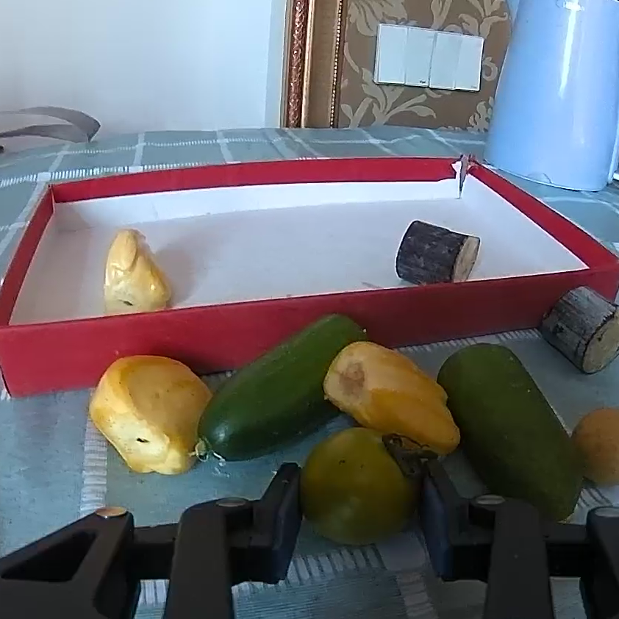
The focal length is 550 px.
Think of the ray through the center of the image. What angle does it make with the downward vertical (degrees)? 60
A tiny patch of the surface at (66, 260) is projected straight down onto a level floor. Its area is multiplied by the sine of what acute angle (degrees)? 86
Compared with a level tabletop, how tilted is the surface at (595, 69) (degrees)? 85
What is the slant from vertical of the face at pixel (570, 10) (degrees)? 2
